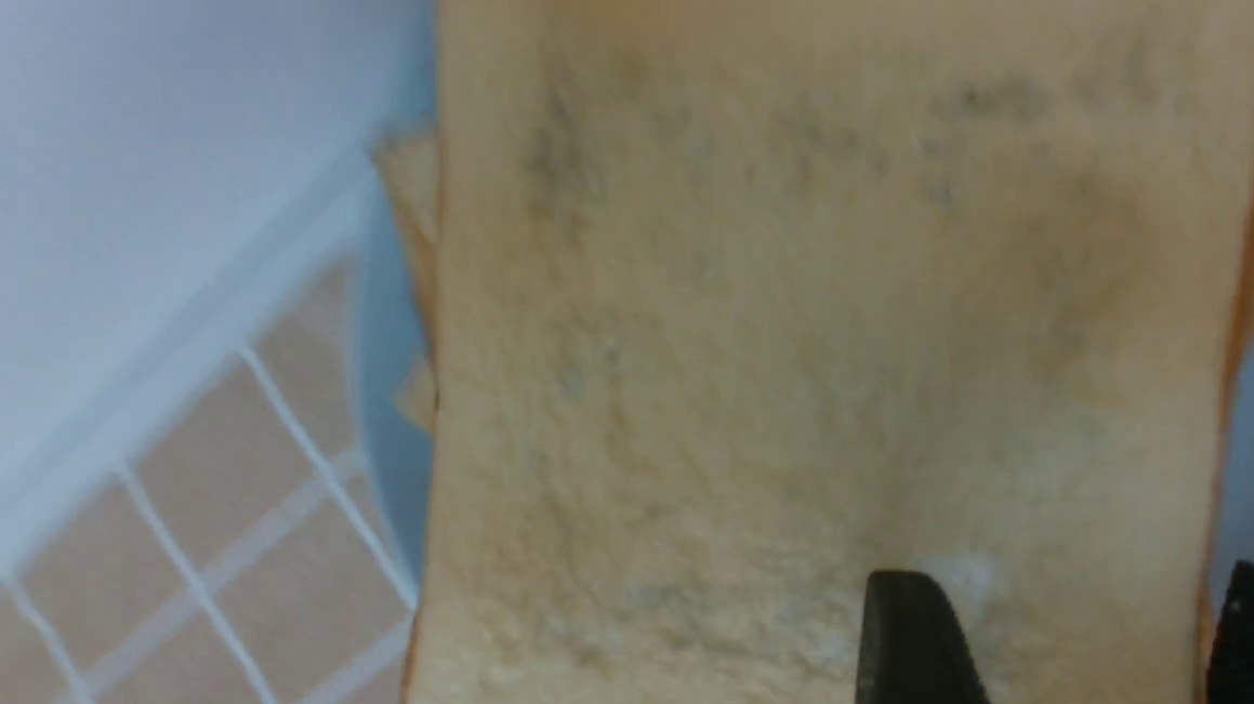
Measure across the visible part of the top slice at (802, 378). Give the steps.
Actual span ~ 11.2 cm
Opposite edges: (434, 359), (1225, 400)
Apparent span = sqrt((1225 - 434)**2 + (400 - 359)**2) = 792 px
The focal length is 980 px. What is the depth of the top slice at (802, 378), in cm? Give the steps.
Distance = focal length * actual span / apparent span = 980 * 11.2 / 792 = 13.9 cm
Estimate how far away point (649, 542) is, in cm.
14.3
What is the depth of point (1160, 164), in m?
0.131
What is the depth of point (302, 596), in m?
0.228
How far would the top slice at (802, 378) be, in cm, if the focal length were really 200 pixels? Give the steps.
Distance = focal length * actual span / apparent span = 200 * 11.2 / 792 = 2.8 cm
